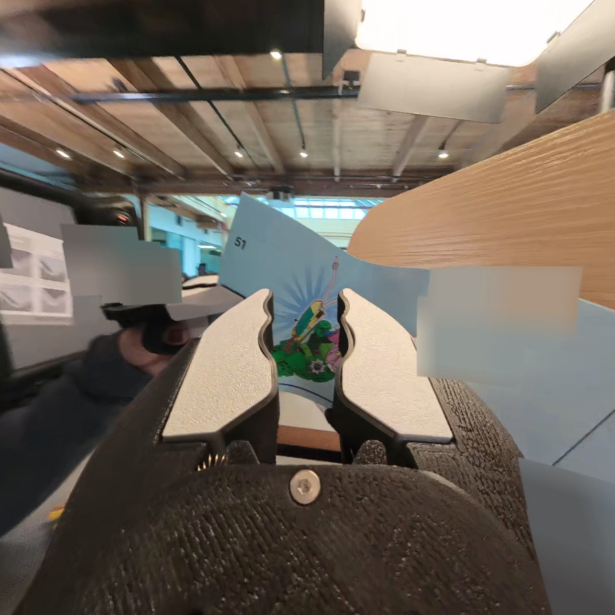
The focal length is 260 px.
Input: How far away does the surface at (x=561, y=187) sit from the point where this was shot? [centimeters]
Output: 13.5
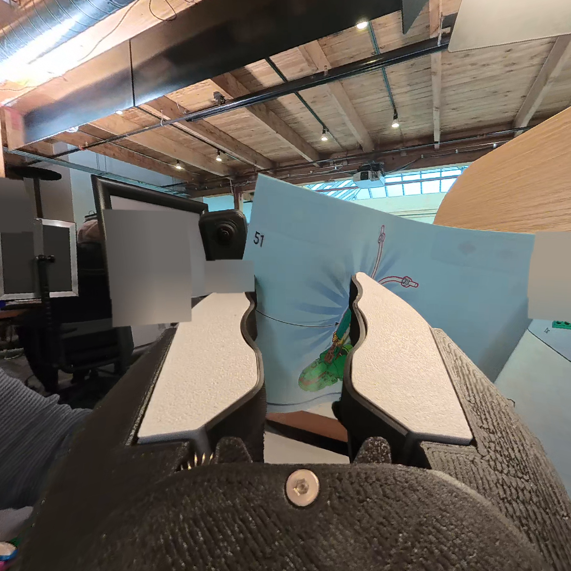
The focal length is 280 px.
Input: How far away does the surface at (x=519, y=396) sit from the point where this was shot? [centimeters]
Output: 12.8
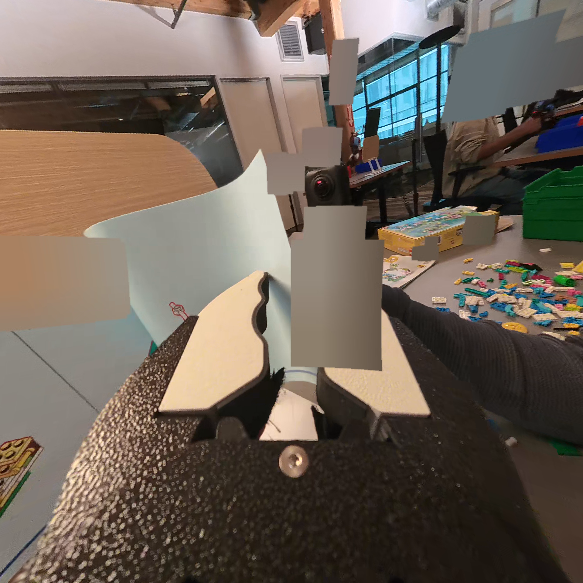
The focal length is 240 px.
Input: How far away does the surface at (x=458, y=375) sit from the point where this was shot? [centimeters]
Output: 24.8
